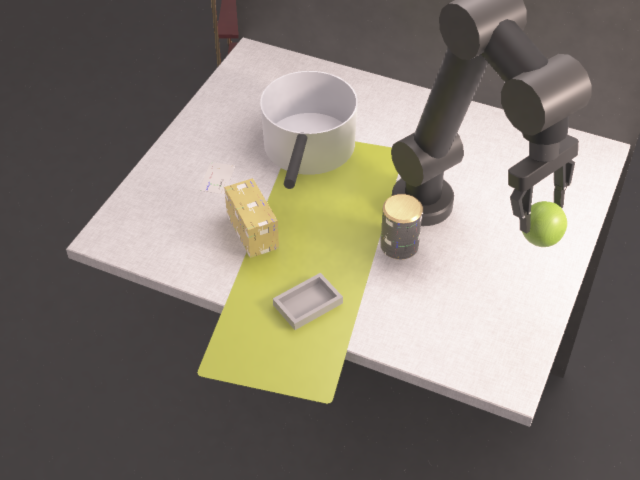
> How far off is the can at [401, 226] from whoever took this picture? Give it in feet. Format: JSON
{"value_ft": 6}
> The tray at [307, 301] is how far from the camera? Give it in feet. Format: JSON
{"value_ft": 6}
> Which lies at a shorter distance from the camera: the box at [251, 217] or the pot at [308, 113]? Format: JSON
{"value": "box"}
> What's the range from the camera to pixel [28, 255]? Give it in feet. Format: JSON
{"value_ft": 10}
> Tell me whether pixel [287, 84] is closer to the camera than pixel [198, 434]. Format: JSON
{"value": true}
